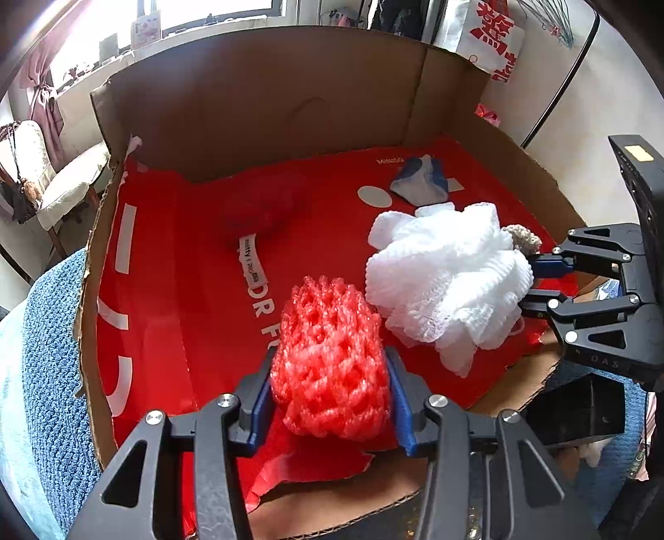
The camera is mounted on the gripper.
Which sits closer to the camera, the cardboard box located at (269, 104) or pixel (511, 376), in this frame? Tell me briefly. Pixel (511, 376).
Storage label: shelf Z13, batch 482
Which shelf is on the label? The label says shelf Z13.
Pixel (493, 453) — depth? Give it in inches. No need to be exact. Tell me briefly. 2 inches or so.
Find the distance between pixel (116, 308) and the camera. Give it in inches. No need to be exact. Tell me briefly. Close to 4 inches.
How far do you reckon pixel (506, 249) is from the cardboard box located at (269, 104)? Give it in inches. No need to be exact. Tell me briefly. roughly 8 inches
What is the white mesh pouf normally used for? Washing the body
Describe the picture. A black gripper holds a bumpy red object over an open box lined with red plastic, with a white mesh pouf beside it, another gripper at the right and a chair in the background.
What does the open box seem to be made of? It seems to be made of brown cardboard.
